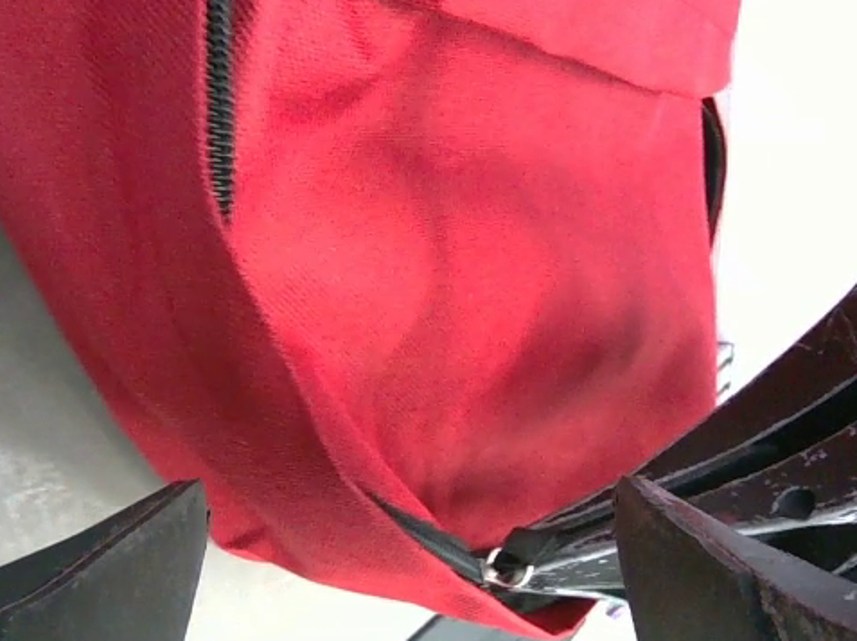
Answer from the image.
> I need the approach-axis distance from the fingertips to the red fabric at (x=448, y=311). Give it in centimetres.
6.8 centimetres.
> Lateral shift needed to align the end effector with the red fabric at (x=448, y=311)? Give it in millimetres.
Right by 11 millimetres.
